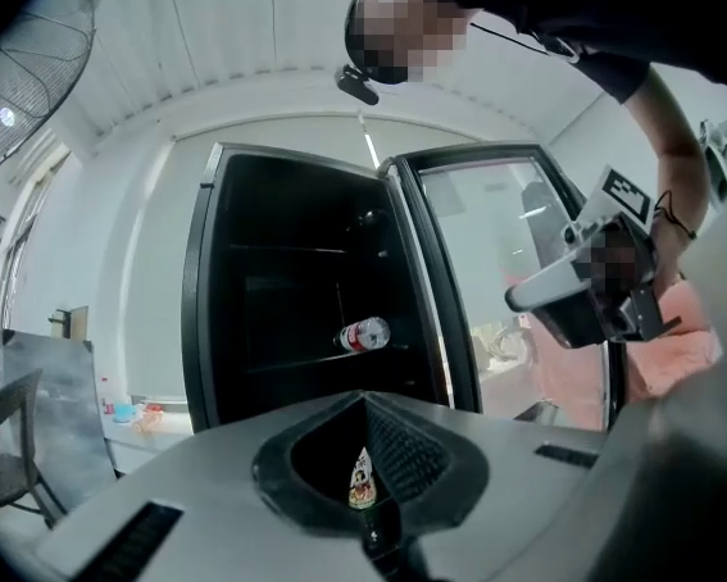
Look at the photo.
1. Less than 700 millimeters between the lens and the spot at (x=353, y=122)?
no
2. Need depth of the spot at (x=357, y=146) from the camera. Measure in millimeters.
about 1351 millimeters
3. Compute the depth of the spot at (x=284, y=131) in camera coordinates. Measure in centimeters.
about 129.9 centimeters
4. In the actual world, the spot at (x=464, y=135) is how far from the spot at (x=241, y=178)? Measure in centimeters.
about 245.6 centimeters
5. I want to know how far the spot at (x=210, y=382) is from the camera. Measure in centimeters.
about 17.7 centimeters
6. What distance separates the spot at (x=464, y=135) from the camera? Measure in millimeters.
about 1663 millimeters
